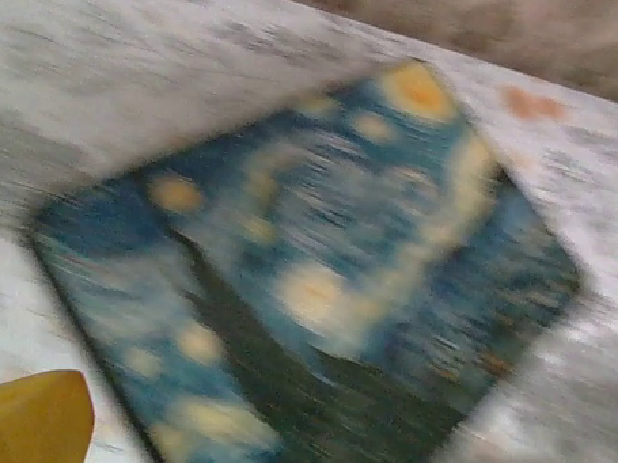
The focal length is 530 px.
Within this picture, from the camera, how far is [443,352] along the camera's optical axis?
24.8 cm

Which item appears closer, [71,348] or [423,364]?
[423,364]

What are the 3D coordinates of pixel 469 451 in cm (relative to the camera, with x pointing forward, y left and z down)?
(32.8, -9.9, 13.6)

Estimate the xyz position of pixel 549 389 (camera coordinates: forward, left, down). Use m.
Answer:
(0.366, -0.169, 0.111)

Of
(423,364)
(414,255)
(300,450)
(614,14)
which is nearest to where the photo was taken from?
(300,450)

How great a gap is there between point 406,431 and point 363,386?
26 millimetres

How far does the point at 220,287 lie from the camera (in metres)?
0.222

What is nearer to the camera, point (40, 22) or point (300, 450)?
point (300, 450)

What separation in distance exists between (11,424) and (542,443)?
1.154ft

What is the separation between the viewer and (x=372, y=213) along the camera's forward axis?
26.4 centimetres

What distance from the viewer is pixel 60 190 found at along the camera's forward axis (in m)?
0.300

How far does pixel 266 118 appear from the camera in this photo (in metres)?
0.265

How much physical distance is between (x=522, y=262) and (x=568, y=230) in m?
0.182

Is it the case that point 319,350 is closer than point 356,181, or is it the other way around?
point 319,350

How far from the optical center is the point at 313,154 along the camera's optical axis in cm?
26.6

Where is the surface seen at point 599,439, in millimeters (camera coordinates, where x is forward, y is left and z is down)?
(365, -204, 146)

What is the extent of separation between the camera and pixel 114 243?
214mm

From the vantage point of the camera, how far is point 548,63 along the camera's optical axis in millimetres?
506

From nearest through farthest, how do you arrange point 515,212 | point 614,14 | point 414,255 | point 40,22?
point 414,255 → point 515,212 → point 40,22 → point 614,14

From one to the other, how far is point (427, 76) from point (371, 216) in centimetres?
10.9

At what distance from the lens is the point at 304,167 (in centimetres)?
26.1

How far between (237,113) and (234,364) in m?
0.199

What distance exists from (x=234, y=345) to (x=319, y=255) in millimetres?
56
